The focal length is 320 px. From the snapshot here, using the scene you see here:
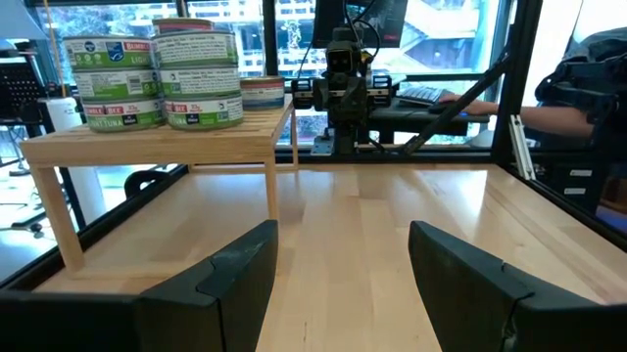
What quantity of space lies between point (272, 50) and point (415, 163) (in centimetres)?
72.8

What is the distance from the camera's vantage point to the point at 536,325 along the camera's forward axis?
54 millimetres

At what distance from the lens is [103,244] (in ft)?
1.437

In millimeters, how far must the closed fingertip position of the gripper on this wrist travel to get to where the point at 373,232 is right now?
353

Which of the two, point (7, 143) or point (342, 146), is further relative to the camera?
point (7, 143)

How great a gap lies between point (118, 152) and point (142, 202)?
0.899 feet

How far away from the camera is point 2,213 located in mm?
2495

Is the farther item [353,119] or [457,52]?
[457,52]

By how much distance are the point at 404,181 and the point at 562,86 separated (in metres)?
0.511

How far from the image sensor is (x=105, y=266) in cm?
39.2

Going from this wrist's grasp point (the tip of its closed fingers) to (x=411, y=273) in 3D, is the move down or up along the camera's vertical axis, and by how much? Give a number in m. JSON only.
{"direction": "down", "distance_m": 0.088}

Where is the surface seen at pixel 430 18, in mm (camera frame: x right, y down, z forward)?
(1081, -1528, 2981)

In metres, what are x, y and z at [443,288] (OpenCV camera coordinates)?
(0.033, 0.029, 0.083)

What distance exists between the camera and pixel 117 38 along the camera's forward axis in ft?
1.040

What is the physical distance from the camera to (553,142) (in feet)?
2.516

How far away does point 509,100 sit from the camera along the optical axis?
66.7 cm

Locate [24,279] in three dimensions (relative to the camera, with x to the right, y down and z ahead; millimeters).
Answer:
(-336, 115, 361)

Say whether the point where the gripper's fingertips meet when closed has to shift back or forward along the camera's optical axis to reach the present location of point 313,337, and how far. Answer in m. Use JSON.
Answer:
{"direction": "forward", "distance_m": 0.168}

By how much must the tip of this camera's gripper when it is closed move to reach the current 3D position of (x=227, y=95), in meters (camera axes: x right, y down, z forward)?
(-0.105, -0.109, 0.229)

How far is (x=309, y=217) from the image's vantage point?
0.498 meters

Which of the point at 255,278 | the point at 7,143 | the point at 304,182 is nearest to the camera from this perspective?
the point at 255,278

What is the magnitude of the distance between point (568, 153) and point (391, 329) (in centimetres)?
68.1

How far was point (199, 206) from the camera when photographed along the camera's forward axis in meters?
0.544

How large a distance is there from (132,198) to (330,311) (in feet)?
1.377

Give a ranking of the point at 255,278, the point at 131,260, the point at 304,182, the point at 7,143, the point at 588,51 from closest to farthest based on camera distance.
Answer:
the point at 255,278, the point at 131,260, the point at 304,182, the point at 588,51, the point at 7,143

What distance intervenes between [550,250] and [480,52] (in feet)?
10.669
